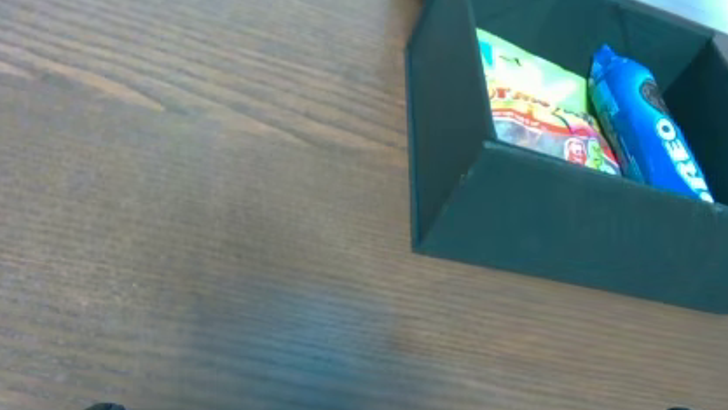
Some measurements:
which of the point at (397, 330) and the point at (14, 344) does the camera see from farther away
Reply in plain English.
Ranking the point at (397, 330) and the point at (14, 344) by depth, the farther comes out as the point at (397, 330).
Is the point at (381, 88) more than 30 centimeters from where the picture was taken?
Yes.
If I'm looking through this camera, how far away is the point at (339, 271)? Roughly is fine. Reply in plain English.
The photo places the point at (339, 271) at a depth of 26 centimeters.
